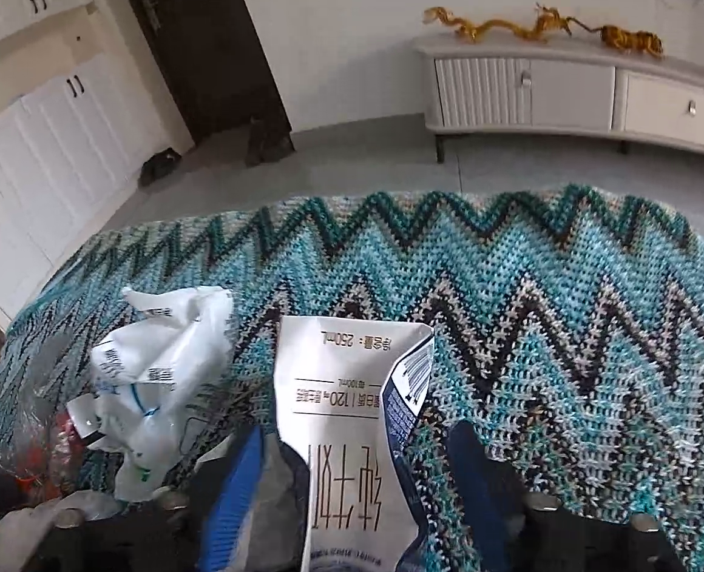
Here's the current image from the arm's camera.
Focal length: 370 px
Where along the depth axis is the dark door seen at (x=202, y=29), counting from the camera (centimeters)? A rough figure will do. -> 170 centimetres
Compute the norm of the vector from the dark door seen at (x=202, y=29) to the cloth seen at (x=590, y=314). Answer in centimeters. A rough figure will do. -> 241 centimetres
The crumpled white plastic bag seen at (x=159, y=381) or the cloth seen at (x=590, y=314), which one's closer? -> the crumpled white plastic bag
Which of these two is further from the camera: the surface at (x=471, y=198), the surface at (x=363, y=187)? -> the surface at (x=363, y=187)
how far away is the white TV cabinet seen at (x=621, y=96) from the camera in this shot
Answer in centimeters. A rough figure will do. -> 84 centimetres
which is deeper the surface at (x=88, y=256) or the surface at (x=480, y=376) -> the surface at (x=88, y=256)
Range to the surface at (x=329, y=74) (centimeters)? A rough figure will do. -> 132 centimetres
